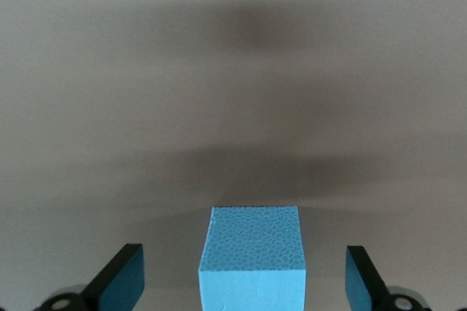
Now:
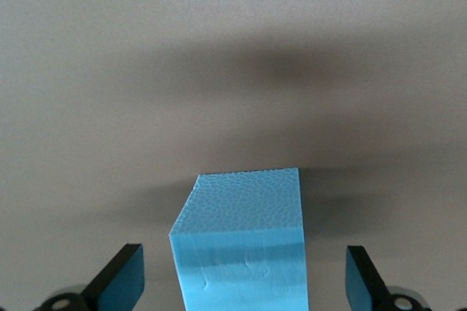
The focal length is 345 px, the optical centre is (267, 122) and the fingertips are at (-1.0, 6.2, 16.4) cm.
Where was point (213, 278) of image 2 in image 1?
[230, 303]
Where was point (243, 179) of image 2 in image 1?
[252, 215]
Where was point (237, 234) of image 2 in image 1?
[254, 274]
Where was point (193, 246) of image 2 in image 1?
[217, 281]
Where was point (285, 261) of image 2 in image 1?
[289, 293]
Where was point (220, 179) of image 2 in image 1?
[232, 214]
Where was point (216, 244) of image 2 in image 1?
[236, 280]
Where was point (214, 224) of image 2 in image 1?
[234, 263]
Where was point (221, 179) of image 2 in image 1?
[233, 214]
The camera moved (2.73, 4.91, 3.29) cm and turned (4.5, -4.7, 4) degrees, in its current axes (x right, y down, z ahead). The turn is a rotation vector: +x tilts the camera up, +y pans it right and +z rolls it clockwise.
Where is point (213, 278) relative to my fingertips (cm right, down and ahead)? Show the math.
In image 1: (230, 303)
Lens distortion: small
Corrected for the turn = (230, 303) rotated by (-4.5, 4.7, -4) degrees = (272, 340)
Shift in y = 340 - 278 = 62 px
Pixels from centre = 340 - 122 = 218 px
Depth = (focal length * move down - pixels from centre * move ahead) / shift = (345 * 4.91 - 218 * 3.29) / 62 = (1693.95 - 717.22) / 62 = 976.73 / 62 = 15.8 cm
Right of the camera = (x - centre x) * depth / focal length = (213 - 267) * 15.8 / 345 = -2.5 cm
Down from the camera = (y - centre y) * depth / focal length = (278 - 122) * 15.8 / 345 = 7.1 cm
Offset = (right, down, depth) - fingertips = (-2.5, 7.1, 15.8) - (-1.0, 6.2, 16.4) = (-1.5, 0.9, -0.6) cm
Between the fingers? yes
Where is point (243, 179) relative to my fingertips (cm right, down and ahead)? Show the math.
In image 1: (252, 215)
Lens distortion: small
Corrected for the turn = (252, 215) rotated by (-4.5, 4.7, -4) degrees = (288, 245)
Shift in y = 245 - 179 = 66 px
Pixels from centre = 245 - 122 = 123 px
Depth = (focal length * move down - pixels from centre * move ahead) / shift = (345 * 4.91 - 123 * 3.29) / 66 = (1693.95 - 404.67) / 66 = 1289.28 / 66 = 19.5 cm
Right of the camera = (x - centre x) * depth / focal length = (243 - 267) * 19.5 / 345 = -1.4 cm
Down from the camera = (y - centre y) * depth / focal length = (179 - 122) * 19.5 / 345 = 3.2 cm
Offset = (right, down, depth) - fingertips = (-1.4, 3.2, 19.5) - (-1.0, 6.2, 16.4) = (-0.4, -3.0, 3.1) cm
Between the fingers? no
